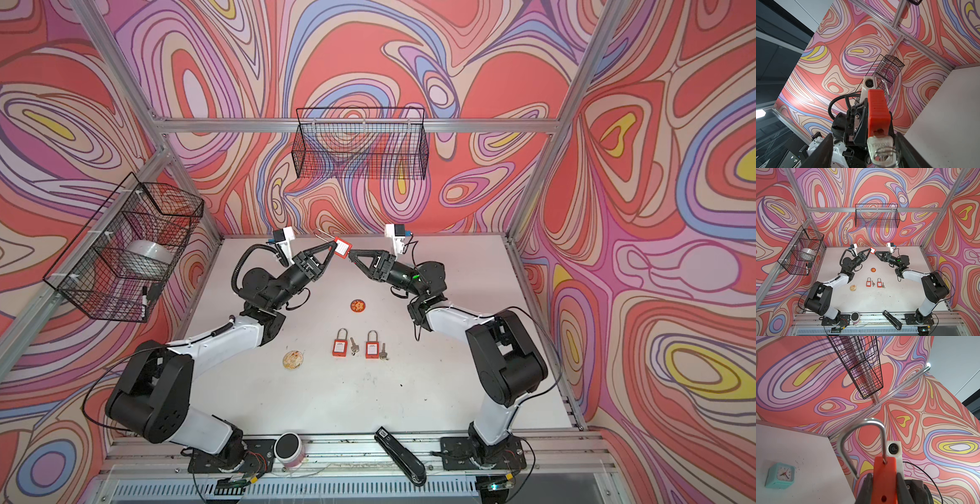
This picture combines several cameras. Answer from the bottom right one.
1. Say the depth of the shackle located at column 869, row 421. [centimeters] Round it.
7
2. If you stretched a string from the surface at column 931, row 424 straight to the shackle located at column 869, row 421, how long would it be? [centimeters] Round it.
76
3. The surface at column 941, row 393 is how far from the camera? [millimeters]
724
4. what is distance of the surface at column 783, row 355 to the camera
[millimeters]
360
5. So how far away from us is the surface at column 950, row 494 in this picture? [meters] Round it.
0.55
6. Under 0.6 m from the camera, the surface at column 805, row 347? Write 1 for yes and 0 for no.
1
